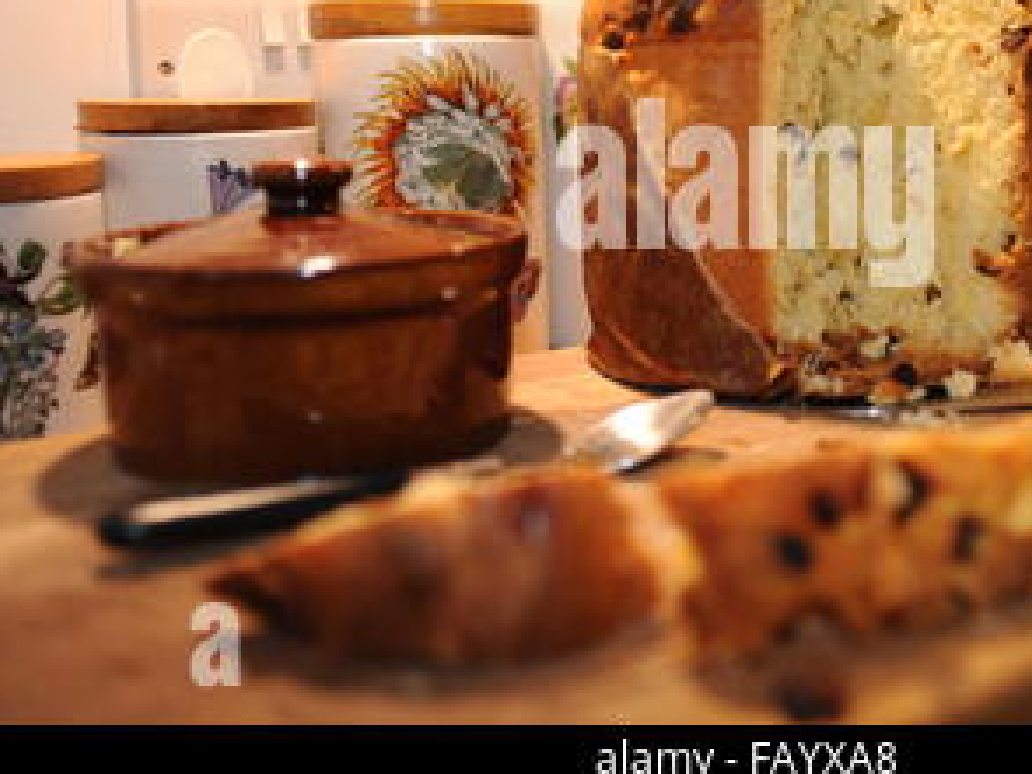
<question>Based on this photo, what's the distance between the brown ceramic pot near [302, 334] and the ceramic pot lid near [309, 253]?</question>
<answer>around 2.0 cm</answer>
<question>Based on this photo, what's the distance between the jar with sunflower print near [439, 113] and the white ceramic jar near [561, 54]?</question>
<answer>around 8.4 cm</answer>
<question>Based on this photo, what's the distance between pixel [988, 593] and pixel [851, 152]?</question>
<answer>around 22.1 cm</answer>
